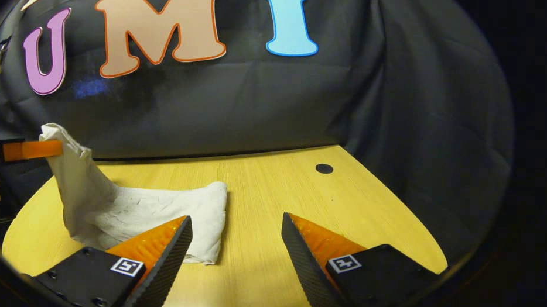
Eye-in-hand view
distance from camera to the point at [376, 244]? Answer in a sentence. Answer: The depth of the point at [376, 244] is 31.4 centimetres.
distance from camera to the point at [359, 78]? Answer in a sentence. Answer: The depth of the point at [359, 78] is 55.4 centimetres.
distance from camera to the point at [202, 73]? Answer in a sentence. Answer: The depth of the point at [202, 73] is 40.6 centimetres.
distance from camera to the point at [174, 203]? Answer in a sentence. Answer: The depth of the point at [174, 203] is 38.3 centimetres.
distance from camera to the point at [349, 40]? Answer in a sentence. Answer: The depth of the point at [349, 40] is 48.3 centimetres.
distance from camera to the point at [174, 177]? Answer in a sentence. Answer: The depth of the point at [174, 177] is 48.0 centimetres.
